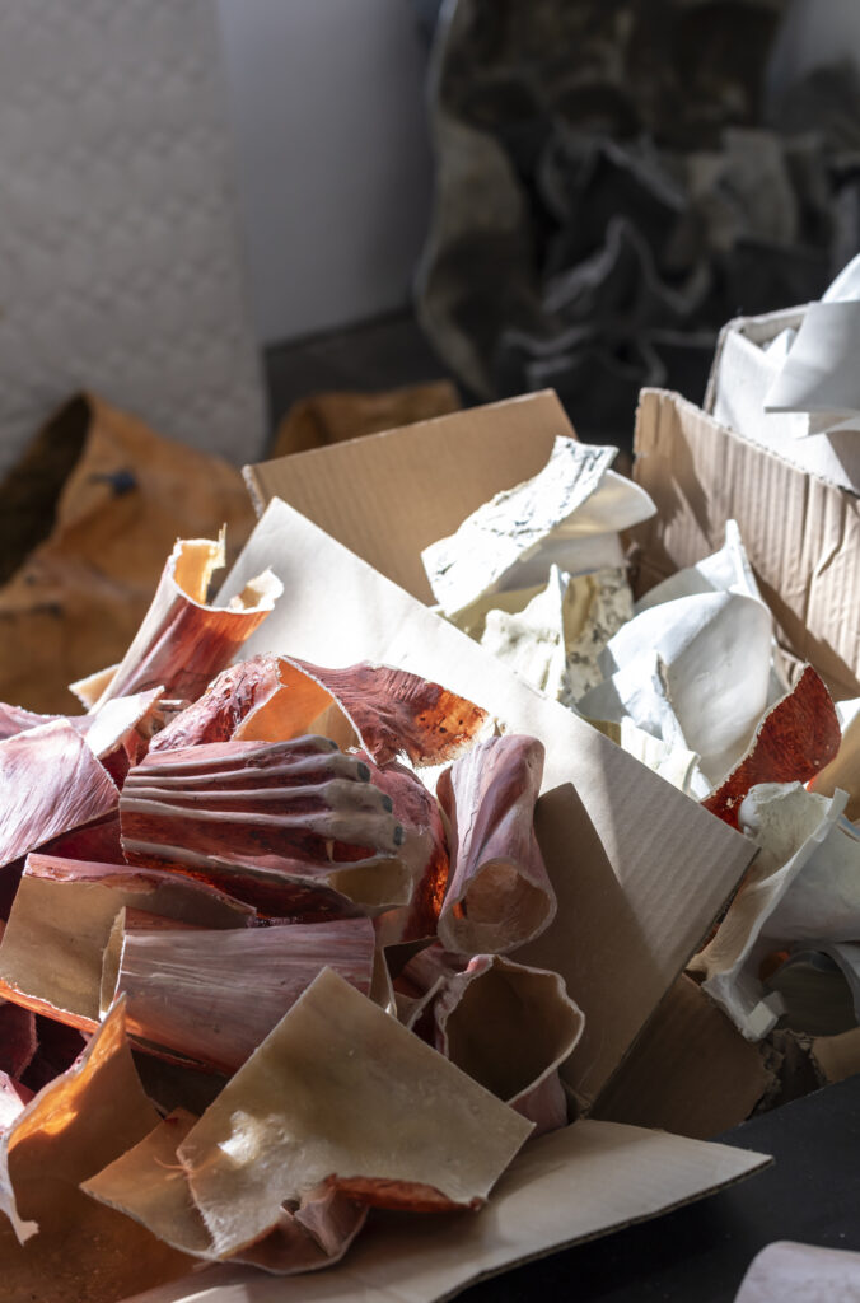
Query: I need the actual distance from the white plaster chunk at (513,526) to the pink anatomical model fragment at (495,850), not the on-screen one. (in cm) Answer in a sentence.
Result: The Euclidean distance from the white plaster chunk at (513,526) to the pink anatomical model fragment at (495,850) measures 35.0 centimeters.
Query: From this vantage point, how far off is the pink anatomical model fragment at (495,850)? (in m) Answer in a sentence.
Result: Relative to the camera, the pink anatomical model fragment at (495,850) sits at a depth of 1.051 meters.
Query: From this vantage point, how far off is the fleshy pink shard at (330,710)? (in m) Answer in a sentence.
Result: The fleshy pink shard at (330,710) lies at roughly 1.159 meters from the camera.
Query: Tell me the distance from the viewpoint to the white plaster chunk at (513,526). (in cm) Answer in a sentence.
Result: The z-distance from the camera to the white plaster chunk at (513,526) is 133.4 centimeters.
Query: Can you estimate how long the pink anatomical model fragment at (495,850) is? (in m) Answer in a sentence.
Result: Based on the photo, the length of the pink anatomical model fragment at (495,850) is estimated at 0.125 meters.
